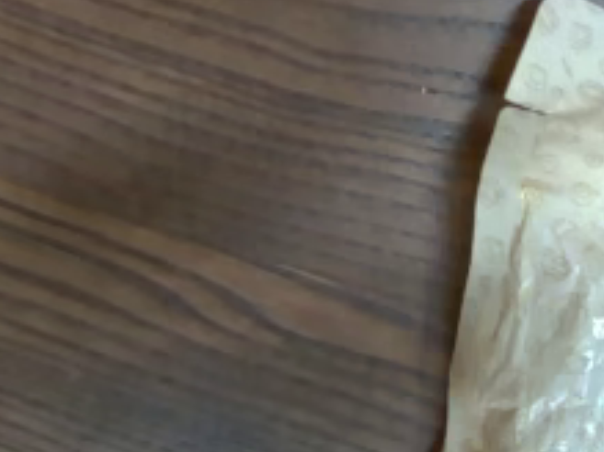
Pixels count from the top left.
Q1. The surface at x=128, y=304 and the surface at x=177, y=442: distance?
[A] 37 mm
[B] 25 mm
[C] 53 mm
A1. A

Q2. How far is the surface at x=249, y=329 to the surface at x=64, y=177?
[A] 121 mm
[B] 56 mm
A2. B

Q3. What's the distance from my viewpoint to the surface at x=64, y=177?
[A] 217 mm
[B] 326 mm
A3. A

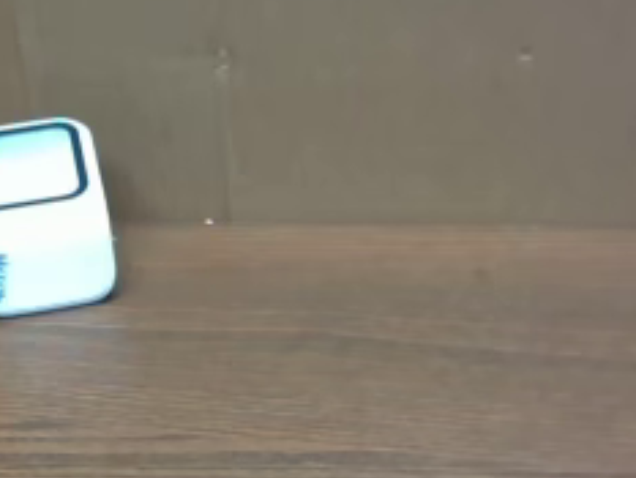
Q4. The surface at x=285, y=239 and the surface at x=28, y=465: distance?
[A] 178 mm
[B] 117 mm
[C] 76 mm
[D] 272 mm
A4. D

Q5. How far is the surface at x=443, y=124 to the surface at x=476, y=239?
[A] 77 mm
[B] 157 mm
A5. A

Q6. What's the distance from my viewpoint to the surface at x=146, y=435?
[A] 201 mm
[B] 414 mm
A6. B

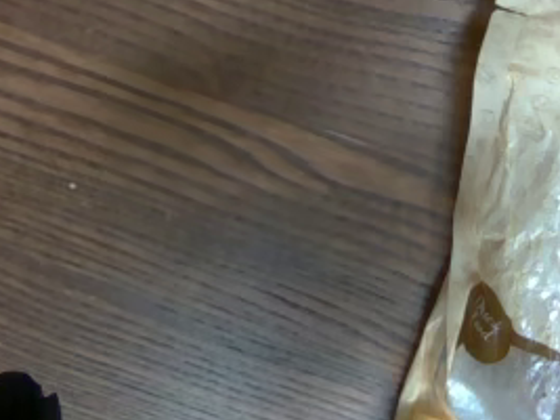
Q7. The surface at x=221, y=106 and the surface at x=449, y=141: distance?
[A] 35 mm
[B] 72 mm
[C] 17 mm
[D] 9 mm
A7. B

Q8. How far is the surface at x=273, y=227 to the surface at x=481, y=225?
[A] 119 mm
[B] 201 mm
[C] 341 mm
[D] 70 mm
A8. D

Q9. What's the distance from my viewpoint to the surface at x=449, y=141?
[A] 139 mm
[B] 206 mm
A9. B

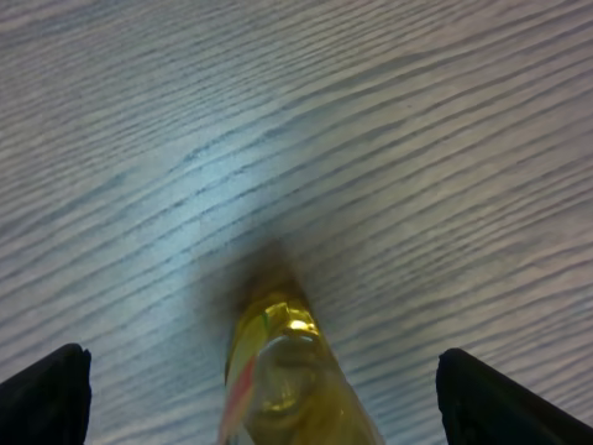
Q10. The surface at x=188, y=241 and the surface at x=150, y=64: distance?
[A] 94 mm
[B] 22 mm
[C] 45 mm
A10. A

Q11. How far is the surface at x=572, y=147 to the surface at x=439, y=93?
[A] 81 mm
[B] 137 mm
A11. A

Q12. What's the distance from my viewpoint to the surface at x=150, y=64?
[A] 203 mm
[B] 95 mm
A12. A

